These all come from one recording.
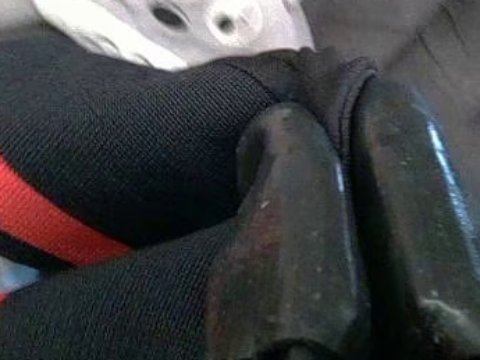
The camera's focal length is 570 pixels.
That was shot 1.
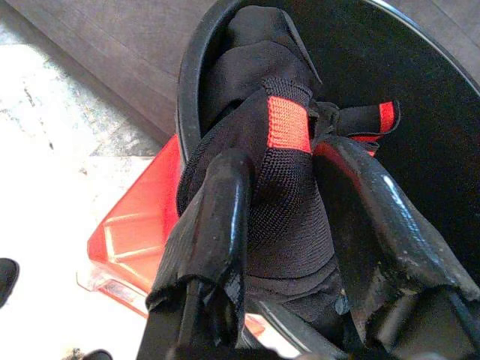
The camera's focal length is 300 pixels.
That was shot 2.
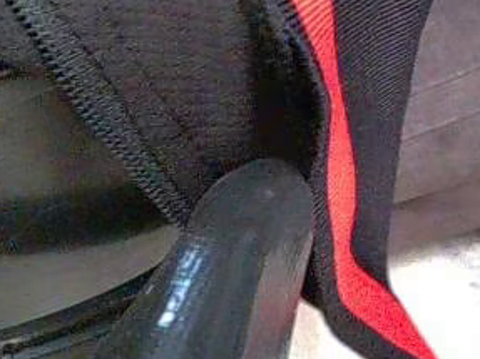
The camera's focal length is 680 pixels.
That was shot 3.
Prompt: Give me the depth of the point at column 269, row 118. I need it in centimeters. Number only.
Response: 10.6

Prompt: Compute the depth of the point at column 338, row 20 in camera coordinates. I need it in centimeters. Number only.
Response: 11.9

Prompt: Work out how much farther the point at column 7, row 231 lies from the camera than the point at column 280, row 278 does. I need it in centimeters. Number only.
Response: 4.2

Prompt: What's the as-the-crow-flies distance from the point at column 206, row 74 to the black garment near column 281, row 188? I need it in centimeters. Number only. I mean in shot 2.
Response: 11.5

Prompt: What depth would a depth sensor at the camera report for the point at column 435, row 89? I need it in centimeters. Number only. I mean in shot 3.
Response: 64.5

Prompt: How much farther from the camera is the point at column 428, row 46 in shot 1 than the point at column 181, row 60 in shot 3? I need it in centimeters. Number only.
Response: 72.9

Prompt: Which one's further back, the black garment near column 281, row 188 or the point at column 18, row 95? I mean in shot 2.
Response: point at column 18, row 95

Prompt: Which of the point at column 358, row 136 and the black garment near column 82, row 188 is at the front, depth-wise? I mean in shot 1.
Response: point at column 358, row 136

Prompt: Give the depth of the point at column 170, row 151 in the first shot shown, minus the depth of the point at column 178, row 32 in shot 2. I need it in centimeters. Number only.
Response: -44.7

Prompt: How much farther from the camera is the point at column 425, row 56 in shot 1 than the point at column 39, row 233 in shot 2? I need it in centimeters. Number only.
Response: 14.0

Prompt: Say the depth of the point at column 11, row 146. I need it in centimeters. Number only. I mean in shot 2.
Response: 74.0

